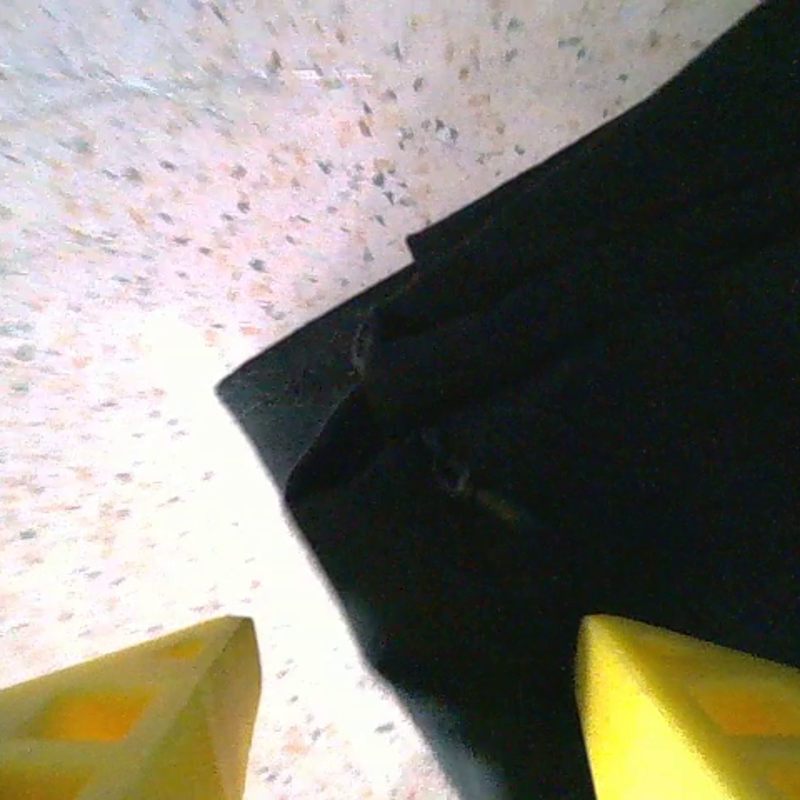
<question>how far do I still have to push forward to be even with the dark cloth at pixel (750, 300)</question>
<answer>1.7 inches.</answer>
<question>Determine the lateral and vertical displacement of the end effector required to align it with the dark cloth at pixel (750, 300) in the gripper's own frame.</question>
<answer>Right 2.3 inches, up 1.5 inches.</answer>
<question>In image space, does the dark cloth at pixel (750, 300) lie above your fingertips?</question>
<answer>Yes.</answer>
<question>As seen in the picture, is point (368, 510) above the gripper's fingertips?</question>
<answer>Yes.</answer>
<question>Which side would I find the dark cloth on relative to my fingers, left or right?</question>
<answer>Right.</answer>
